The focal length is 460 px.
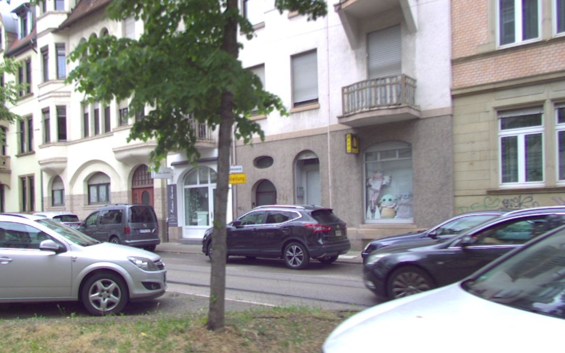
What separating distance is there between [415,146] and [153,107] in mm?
11152

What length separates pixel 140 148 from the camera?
20679 millimetres

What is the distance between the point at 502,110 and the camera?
13771 millimetres

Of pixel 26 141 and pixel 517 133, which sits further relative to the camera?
pixel 26 141

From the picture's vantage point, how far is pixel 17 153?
28956 mm

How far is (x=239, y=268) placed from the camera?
1180 cm

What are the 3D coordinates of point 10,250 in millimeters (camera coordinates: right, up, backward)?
(-3664, -963, -5754)

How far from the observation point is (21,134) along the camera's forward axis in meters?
29.2

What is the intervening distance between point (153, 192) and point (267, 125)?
58.3 ft

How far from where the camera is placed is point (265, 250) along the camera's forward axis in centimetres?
1212

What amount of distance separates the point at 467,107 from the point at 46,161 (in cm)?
2173

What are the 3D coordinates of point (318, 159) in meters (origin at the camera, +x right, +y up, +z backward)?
(1.41, 0.68, -19.70)

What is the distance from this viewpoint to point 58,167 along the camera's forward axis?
25181 millimetres

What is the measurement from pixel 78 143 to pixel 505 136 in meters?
20.2

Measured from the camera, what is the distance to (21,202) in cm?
2884

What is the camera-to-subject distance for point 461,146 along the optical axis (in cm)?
1413

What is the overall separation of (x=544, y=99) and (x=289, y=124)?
751cm

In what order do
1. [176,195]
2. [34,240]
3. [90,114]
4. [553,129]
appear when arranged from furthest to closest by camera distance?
[90,114]
[176,195]
[553,129]
[34,240]

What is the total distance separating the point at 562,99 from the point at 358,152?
5290mm

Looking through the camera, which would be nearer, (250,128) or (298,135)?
(250,128)

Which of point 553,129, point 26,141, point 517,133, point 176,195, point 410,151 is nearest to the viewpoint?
point 553,129

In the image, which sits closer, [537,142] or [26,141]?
[537,142]

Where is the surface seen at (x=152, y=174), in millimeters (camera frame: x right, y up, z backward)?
(-6045, 96, -21071)
